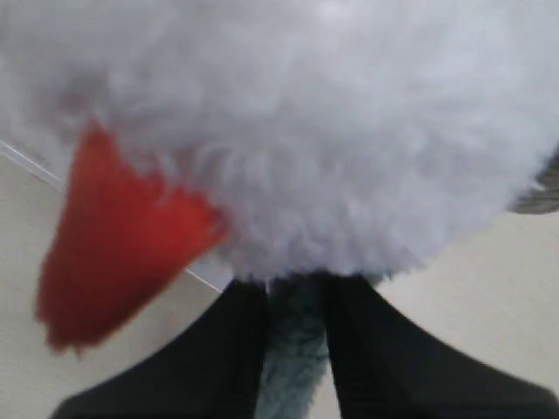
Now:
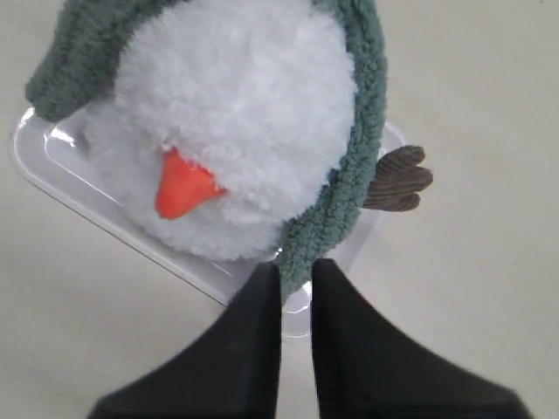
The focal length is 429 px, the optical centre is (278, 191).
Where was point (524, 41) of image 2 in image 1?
out of view
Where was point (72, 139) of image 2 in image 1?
out of view
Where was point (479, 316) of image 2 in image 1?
[543, 315]
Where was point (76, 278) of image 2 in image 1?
out of view
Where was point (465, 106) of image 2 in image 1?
out of view
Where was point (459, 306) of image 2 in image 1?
[522, 304]
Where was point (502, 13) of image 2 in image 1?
out of view
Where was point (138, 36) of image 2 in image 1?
out of view
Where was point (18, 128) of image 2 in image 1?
out of view
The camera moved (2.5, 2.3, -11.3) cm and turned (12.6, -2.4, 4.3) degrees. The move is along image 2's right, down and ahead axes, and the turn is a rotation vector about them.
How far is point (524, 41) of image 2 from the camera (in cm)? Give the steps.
Match in image 1: out of view, so can't triangulate
Estimated depth ≈ 43.0 cm
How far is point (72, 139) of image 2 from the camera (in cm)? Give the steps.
Match in image 1: out of view, so can't triangulate
Estimated depth ≈ 32.0 cm
